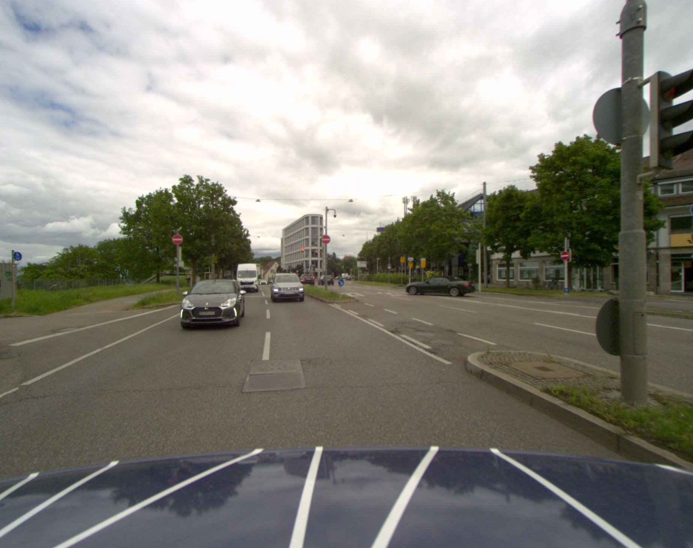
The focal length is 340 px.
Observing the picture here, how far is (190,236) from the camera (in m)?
23.2

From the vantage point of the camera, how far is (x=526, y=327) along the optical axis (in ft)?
38.3

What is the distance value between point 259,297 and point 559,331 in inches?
734

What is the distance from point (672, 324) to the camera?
1277 centimetres

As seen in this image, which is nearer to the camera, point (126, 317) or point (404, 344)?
point (404, 344)

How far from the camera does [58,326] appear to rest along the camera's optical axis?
433 inches

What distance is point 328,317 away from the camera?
1380cm

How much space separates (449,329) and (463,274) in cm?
5226

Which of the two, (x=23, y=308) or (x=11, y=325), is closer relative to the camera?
(x=11, y=325)

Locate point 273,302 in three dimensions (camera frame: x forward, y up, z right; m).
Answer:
(19.39, -1.64, -4.29)

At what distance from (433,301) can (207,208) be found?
17940mm

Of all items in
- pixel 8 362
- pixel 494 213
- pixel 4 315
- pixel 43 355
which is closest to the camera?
pixel 8 362

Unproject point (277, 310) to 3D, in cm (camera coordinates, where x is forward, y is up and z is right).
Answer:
(1574, -169, -327)

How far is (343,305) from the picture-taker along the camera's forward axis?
17745 millimetres

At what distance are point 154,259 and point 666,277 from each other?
169 feet

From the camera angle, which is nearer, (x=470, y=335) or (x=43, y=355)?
(x=43, y=355)

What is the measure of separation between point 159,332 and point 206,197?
18980mm

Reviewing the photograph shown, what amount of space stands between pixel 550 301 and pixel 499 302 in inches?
177

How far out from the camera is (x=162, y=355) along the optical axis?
701 cm

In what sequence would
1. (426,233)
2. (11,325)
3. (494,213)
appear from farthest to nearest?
(426,233)
(494,213)
(11,325)

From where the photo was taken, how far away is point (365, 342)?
8.88 metres

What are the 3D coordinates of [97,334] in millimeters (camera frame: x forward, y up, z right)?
(9565, -1785, -7420)

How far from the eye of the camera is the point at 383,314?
1492 cm
